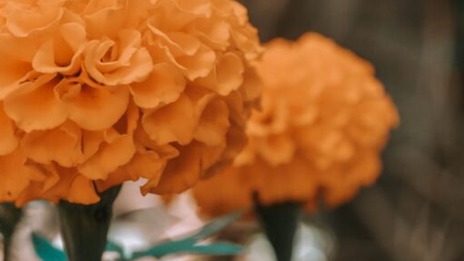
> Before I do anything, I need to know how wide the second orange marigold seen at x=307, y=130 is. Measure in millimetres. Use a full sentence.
To fit around the second orange marigold seen at x=307, y=130, the fingers should spread 64 mm.
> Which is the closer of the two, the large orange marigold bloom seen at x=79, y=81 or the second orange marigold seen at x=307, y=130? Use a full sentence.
Looking at the large orange marigold bloom seen at x=79, y=81 and the second orange marigold seen at x=307, y=130, the camera sits closer to the large orange marigold bloom.
